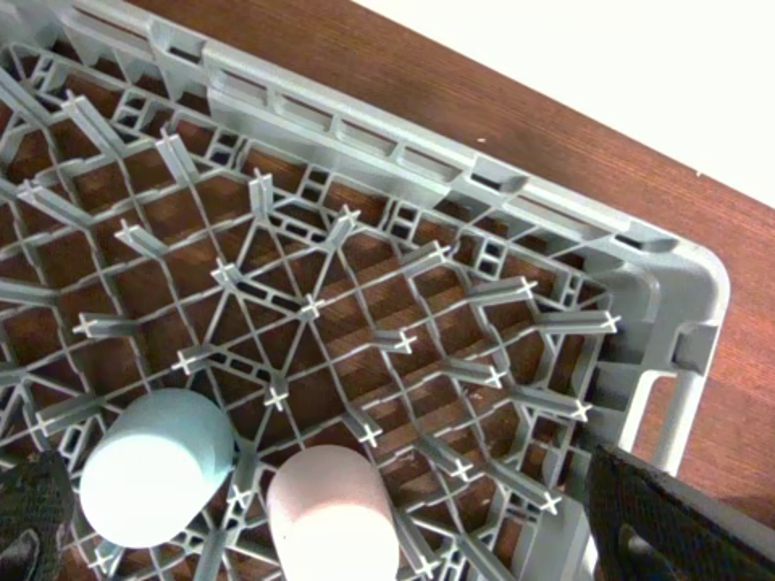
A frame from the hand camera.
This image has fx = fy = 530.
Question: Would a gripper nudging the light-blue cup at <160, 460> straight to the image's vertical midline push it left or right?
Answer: right

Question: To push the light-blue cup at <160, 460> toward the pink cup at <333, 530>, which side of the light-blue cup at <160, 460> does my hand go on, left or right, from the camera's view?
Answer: left

